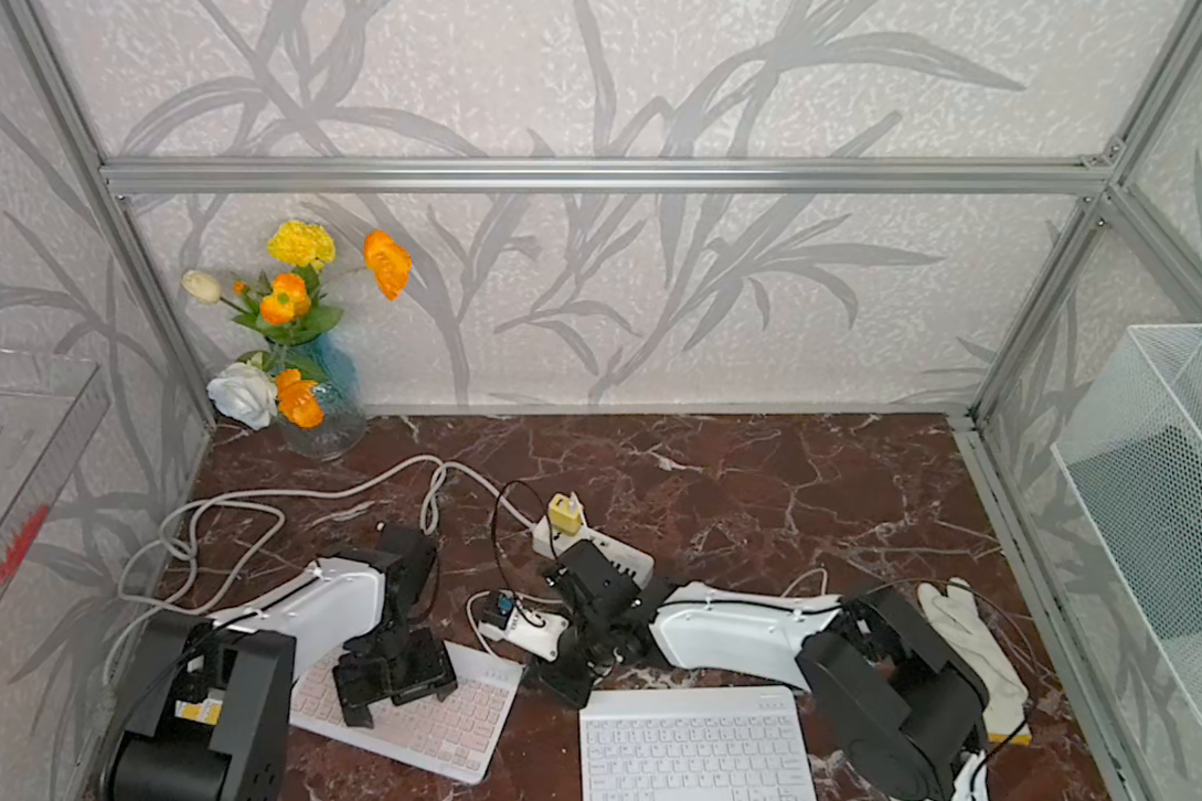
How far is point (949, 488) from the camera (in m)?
1.145
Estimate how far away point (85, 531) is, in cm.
97.1
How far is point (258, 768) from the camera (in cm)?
49.4
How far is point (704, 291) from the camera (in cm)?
111.8
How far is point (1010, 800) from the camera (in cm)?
86.6
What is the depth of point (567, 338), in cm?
117.9
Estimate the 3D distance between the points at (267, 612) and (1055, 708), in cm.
87.6
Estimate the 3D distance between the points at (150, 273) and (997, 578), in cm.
116.4
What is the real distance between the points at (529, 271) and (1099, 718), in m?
0.893
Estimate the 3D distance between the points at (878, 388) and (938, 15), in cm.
54.4
